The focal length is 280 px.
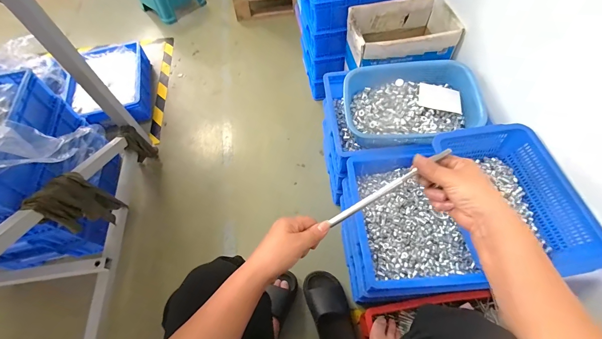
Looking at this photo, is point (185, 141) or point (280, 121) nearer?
point (185, 141)

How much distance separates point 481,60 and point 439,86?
118 mm

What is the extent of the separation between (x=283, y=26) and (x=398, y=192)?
120.1cm

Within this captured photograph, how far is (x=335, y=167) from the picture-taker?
819mm

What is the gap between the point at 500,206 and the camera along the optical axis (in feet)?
1.088

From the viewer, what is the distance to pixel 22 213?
53.3 centimetres

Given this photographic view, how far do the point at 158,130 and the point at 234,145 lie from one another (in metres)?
0.360

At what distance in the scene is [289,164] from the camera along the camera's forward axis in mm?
1072

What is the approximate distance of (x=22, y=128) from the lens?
69.1cm

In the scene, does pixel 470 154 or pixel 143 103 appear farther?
pixel 143 103

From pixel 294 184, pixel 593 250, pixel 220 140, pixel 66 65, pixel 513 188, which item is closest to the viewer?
pixel 593 250

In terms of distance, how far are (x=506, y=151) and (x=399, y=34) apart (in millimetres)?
562

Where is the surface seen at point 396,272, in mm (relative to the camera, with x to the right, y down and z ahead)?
(199, 213, 593)

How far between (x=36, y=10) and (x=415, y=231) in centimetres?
103.2

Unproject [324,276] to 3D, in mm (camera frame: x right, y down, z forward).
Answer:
(65, 298, 797)

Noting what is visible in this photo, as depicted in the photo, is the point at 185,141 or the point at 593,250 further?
the point at 185,141

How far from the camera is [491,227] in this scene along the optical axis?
0.336 metres

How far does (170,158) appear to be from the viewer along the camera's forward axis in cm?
104.4

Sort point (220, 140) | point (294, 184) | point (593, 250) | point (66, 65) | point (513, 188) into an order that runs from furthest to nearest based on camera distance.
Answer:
point (220, 140) → point (294, 184) → point (66, 65) → point (513, 188) → point (593, 250)

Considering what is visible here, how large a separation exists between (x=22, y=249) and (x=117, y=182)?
0.271m

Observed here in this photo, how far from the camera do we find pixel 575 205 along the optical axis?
54.9 centimetres

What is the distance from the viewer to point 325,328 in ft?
2.426

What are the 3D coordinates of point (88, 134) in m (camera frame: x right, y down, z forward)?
(-0.643, -0.106, 0.862)
